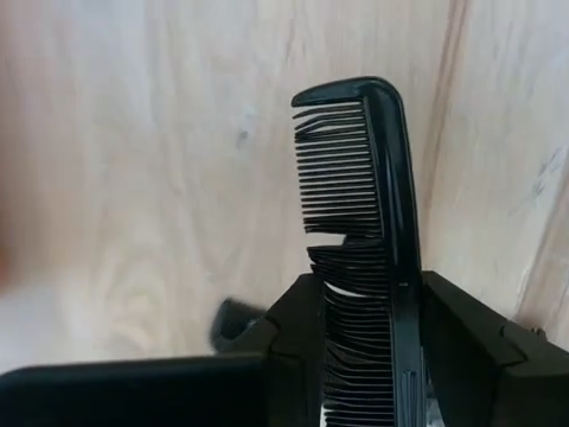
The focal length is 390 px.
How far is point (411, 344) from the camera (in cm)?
9.9
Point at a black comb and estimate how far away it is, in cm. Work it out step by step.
Pixel: (351, 132)
Edges: (312, 260), (417, 248)
Size in the image = √((417 − 312)² + (260 − 248)²) = 106 px
Real size ≈ 2.7 cm
Depth = focal length × real size / size in the image = 390 × 2.7 / 106 = 9.9 cm
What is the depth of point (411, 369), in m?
0.100
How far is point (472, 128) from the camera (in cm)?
13.0
